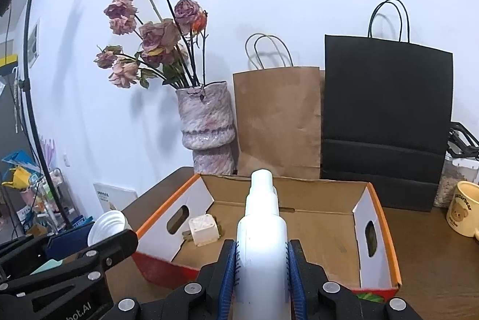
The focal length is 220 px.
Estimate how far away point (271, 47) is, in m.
0.447
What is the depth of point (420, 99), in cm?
30.1
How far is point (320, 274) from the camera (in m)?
0.086
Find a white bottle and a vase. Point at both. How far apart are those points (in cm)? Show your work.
White bottle: at (261, 304), depth ≈ 9.2 cm
Vase: at (205, 110), depth ≈ 45.5 cm
Offset across the image ≈ 25.1 cm
Depth offset = 45.5 - 9.2 = 36.3 cm
Distance = sqrt(offset across the image^2 + depth offset^2) = sqrt(25.1^2 + 36.3^2) = 44.1 cm
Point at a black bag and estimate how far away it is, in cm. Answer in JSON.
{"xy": [389, 93], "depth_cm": 32.2}
